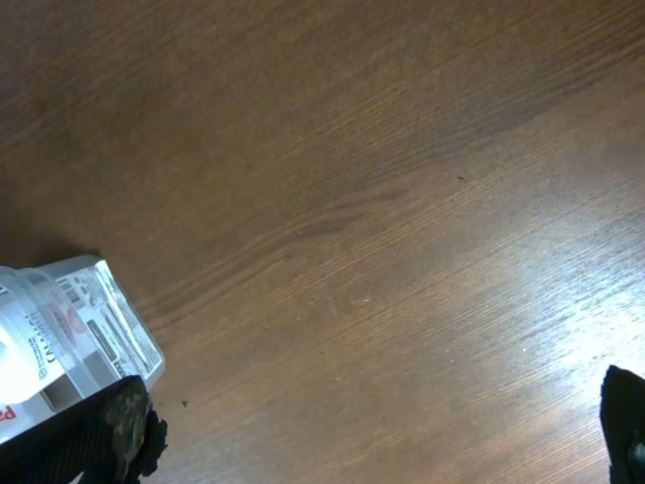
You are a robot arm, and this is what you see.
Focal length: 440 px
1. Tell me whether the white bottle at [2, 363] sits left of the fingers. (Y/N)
Y.
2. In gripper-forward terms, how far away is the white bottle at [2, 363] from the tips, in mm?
120
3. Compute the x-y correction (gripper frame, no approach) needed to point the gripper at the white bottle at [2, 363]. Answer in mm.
202 left and 93 down
